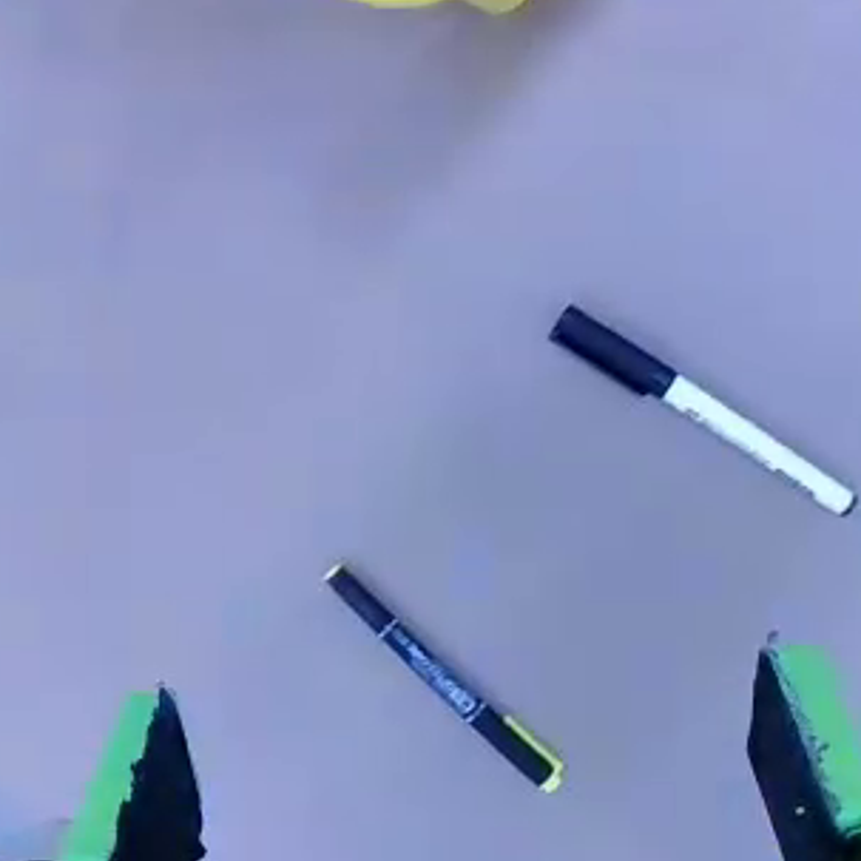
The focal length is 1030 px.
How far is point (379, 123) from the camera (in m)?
0.409
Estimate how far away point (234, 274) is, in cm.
43.0
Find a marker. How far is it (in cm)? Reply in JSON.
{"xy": [700, 413], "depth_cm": 38.6}
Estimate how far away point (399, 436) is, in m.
0.419
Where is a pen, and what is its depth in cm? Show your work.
Position in the image: (441, 680)
Edge pixels: (328, 576), (557, 780)
Apparent span = √((557 − 328)² + (780 − 576)²) = 307 px
True span ≈ 13.2 cm
Distance = focal length × true span ÷ apparent span = 1030 × 13.2 ÷ 307 = 44.3 cm
